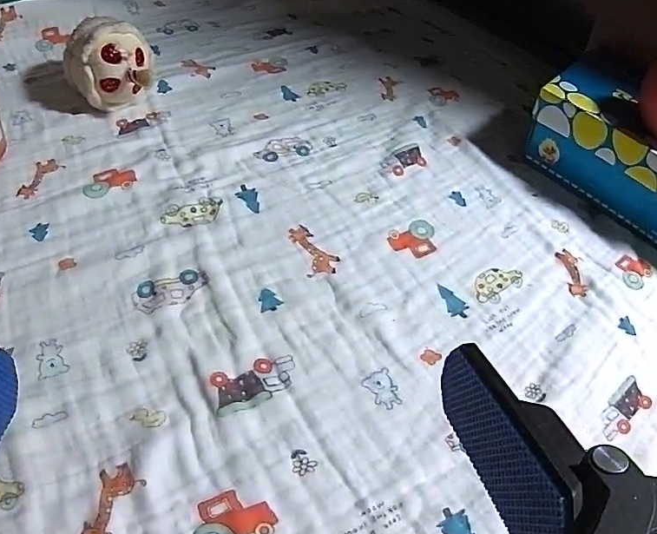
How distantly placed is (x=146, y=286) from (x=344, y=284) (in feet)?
0.44

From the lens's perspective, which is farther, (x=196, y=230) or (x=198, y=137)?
(x=198, y=137)

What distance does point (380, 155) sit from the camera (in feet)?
1.56

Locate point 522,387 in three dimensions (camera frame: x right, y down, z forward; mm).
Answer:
(131, 81, 333)

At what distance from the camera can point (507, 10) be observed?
0.74m

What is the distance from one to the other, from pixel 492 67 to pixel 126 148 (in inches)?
18.72

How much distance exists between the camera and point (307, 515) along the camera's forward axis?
260 millimetres

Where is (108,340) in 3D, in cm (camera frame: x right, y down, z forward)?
(-13.4, 4.8, 30.8)

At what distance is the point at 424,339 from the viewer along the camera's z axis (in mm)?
349

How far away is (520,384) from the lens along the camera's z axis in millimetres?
334

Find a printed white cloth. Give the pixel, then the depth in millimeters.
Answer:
(227,253), 371 millimeters

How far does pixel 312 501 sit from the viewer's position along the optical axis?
0.27 metres

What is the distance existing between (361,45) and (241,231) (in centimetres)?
36.4

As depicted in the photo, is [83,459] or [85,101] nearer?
[83,459]

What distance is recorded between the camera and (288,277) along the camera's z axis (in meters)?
0.37

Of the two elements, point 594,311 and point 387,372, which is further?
point 594,311

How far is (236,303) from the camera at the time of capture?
0.34 metres
